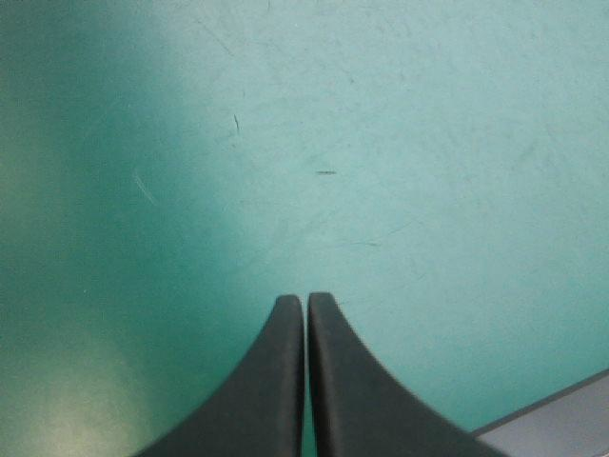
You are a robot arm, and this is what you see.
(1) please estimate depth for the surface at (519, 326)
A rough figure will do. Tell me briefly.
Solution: Somewhere near 216 mm.
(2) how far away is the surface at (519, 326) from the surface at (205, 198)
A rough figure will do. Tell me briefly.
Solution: About 156 mm, straight-line.
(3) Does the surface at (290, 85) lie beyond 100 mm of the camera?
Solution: yes
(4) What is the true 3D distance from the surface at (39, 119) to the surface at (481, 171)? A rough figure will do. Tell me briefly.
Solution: It comes to 217 mm.
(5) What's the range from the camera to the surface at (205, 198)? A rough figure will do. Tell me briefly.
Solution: Depth: 224 mm.
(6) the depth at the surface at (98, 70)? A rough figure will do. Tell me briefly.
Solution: Looks like 238 mm.
